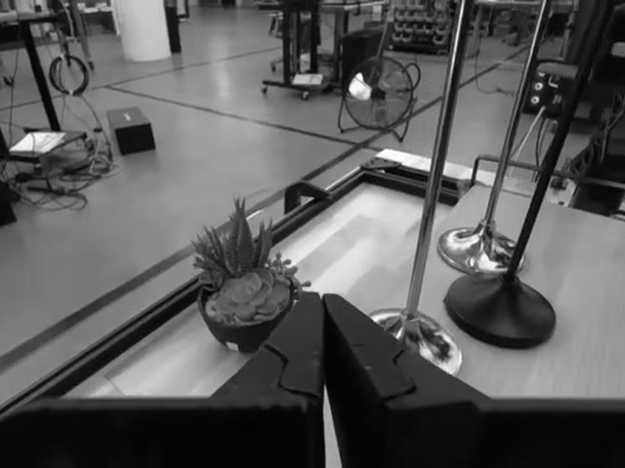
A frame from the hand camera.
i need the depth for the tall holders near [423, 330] 0.26 m.
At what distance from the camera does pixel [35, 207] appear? 2.40 m.
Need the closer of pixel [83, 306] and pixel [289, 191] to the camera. Pixel [289, 191].
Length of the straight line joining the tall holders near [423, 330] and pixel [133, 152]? 3.27 m.
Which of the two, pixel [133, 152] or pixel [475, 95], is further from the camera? Pixel [475, 95].
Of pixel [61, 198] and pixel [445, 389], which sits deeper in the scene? Pixel [61, 198].
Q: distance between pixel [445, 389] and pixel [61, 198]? 2.92 m.
